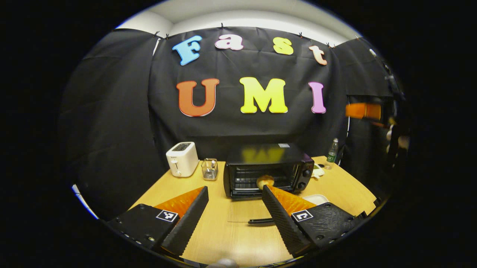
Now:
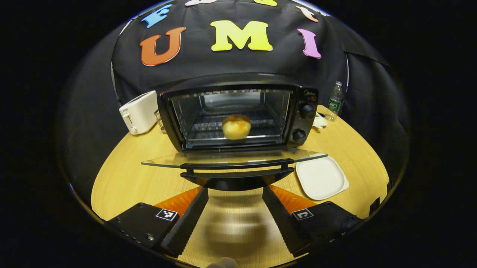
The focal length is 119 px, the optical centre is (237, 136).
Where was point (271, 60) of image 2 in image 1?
[286, 121]
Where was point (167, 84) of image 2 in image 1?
[203, 138]
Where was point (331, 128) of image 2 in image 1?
[327, 175]
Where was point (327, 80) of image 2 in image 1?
[329, 131]
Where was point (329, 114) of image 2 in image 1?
[327, 164]
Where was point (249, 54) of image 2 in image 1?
[269, 116]
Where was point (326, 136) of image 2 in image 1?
[323, 183]
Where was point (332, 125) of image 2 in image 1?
[329, 173]
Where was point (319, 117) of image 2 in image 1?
[318, 169]
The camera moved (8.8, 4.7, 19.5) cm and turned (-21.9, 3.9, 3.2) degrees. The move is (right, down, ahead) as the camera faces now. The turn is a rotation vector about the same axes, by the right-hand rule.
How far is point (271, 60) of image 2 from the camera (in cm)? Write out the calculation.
Match in image 1: (286, 121)
Lens distortion: too large to triangulate
Depth ≈ 47.6 cm
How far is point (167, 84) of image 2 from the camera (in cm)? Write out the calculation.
Match in image 1: (203, 138)
Lens distortion: too large to triangulate
Depth ≈ 49.6 cm
